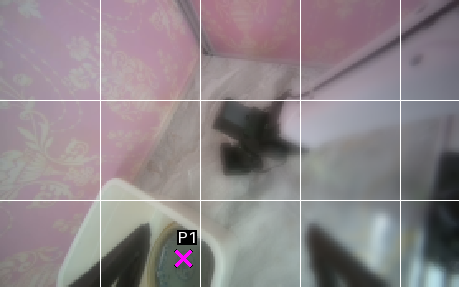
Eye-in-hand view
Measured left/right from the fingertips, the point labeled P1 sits 10.1cm to the left.
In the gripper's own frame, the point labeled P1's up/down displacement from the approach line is 31.4cm down.
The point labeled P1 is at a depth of 38.0cm.
